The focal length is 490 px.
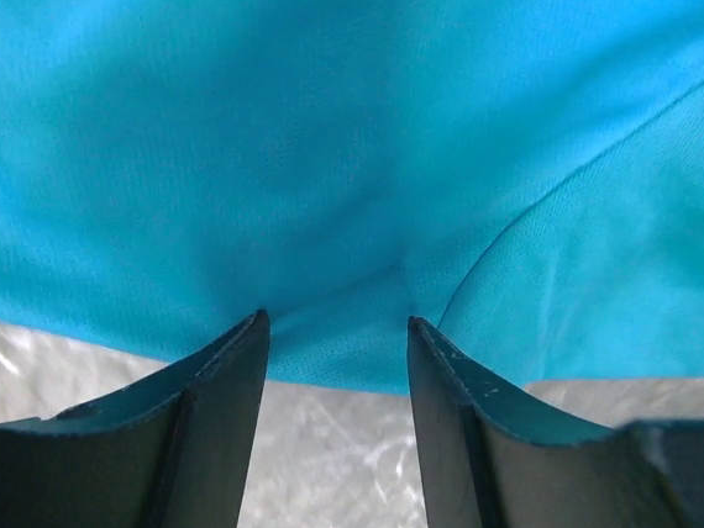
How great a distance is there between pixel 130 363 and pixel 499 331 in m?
0.121

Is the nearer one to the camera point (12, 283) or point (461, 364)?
point (461, 364)

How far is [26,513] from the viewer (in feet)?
0.157

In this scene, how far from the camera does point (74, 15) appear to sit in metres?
0.100

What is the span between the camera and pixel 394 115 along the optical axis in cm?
12.3

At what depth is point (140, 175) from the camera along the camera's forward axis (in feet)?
0.396

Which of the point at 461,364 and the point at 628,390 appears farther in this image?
the point at 628,390

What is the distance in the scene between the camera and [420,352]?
0.122 m

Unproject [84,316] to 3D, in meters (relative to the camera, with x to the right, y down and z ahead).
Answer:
(-0.076, 0.015, 0.137)

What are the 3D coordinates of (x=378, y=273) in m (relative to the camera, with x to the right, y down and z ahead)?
(0.008, 0.003, 0.147)

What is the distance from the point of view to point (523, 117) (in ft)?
0.424

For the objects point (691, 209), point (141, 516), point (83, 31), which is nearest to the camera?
point (141, 516)

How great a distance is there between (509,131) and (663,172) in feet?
0.181

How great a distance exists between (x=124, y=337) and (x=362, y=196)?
82mm

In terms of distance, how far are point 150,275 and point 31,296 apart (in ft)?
0.103

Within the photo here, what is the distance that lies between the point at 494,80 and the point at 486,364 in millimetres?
96

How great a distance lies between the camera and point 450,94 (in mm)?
123

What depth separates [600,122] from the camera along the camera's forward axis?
134mm

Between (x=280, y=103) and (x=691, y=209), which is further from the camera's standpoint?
(x=691, y=209)

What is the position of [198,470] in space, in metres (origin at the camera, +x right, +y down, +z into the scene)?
(-0.028, 0.037, 0.087)

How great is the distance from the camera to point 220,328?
0.147 m

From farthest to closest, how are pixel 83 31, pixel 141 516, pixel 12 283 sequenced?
pixel 12 283 → pixel 83 31 → pixel 141 516

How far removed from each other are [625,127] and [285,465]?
0.168m
